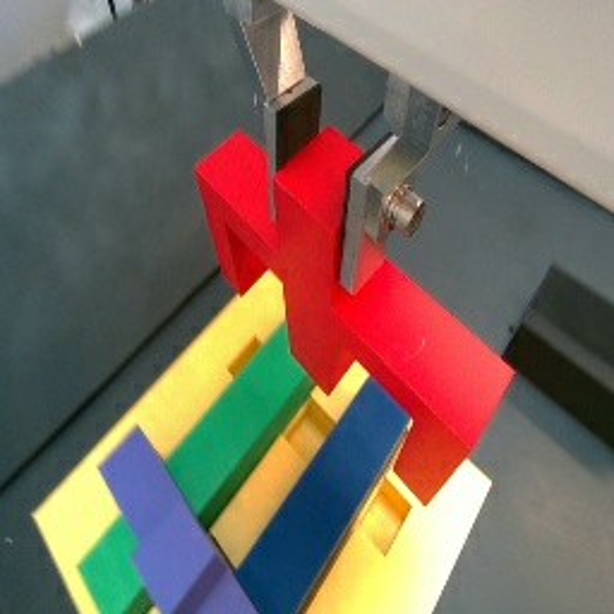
Of the two, the point at <190, 25> and the point at <327, 459>, which is closest to the camera?
(A) the point at <190, 25>
(B) the point at <327, 459>
B
how far away is the point at <284, 219> from the camera in this shot
(A) 8.9 centimeters
(B) 25.2 centimeters
(C) 15.0 centimeters
(D) 5.3 centimeters
C
Depth estimate for the point at <360, 332>, please.
(A) 24.6 centimeters
(B) 15.1 centimeters
B
Is the point at <301, 423> nearer the camera than the point at <123, 380>, or is it the reverse?
(A) the point at <301, 423>
(B) the point at <123, 380>
A
Compute the depth of the point at <44, 236> in camera coordinates.
(A) 33.2 centimeters
(B) 52.6 centimeters
A
Kindly provide the distance between the point at <123, 380> and the point at <360, 332>.
(A) 13.0 centimeters
(B) 29.6 centimeters
(C) 19.6 centimeters
(D) 8.6 centimeters
B
